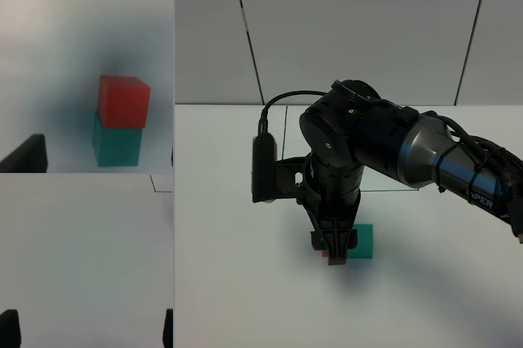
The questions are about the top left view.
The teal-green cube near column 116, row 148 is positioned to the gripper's right.
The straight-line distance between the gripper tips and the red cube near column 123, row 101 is 5.7 centimetres.
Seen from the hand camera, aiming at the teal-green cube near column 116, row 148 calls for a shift down.
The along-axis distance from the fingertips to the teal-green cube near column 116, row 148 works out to 4.6 centimetres.
